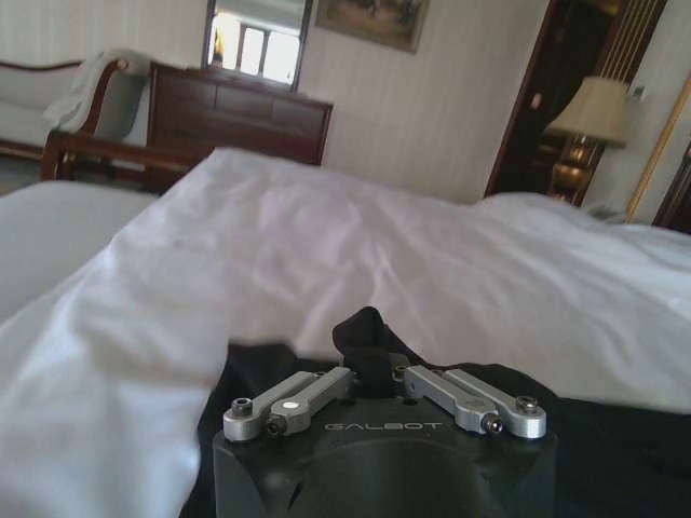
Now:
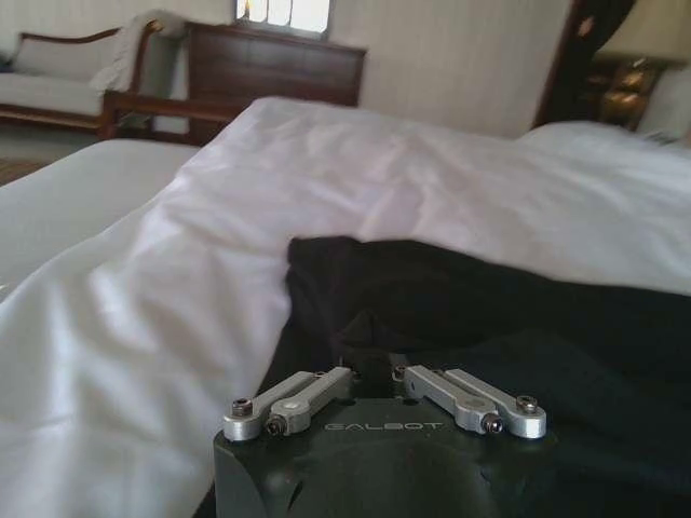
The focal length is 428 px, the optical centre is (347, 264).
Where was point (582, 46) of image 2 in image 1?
[533, 119]
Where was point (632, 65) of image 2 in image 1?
[578, 141]
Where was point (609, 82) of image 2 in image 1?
[559, 153]
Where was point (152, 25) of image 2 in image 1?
[116, 63]
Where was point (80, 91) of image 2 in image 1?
[32, 120]
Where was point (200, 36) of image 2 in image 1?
[165, 78]
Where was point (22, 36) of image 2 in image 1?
out of view
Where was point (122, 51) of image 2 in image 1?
[81, 86]
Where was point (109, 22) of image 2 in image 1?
[73, 52]
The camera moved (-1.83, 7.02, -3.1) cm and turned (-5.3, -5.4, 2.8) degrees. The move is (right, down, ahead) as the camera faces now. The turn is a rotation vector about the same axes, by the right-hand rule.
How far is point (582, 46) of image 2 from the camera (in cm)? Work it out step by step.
In image 1: (533, 119)
Lens distortion: small
With the camera's turn undone = (533, 119) rotated by (5.3, 5.4, -2.8) degrees = (583, 54)
Shift in y = 54 - 46 = 8 px, too small to triangulate
Estimated depth ≈ 323.9 cm
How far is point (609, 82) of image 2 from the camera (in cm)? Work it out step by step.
In image 1: (559, 153)
Lens distortion: small
With the camera's turn undone = (559, 153) rotated by (5.3, 5.4, -2.8) degrees = (612, 90)
Shift in y = 90 - 82 = 8 px, too small to triangulate
Estimated depth ≈ 327.9 cm
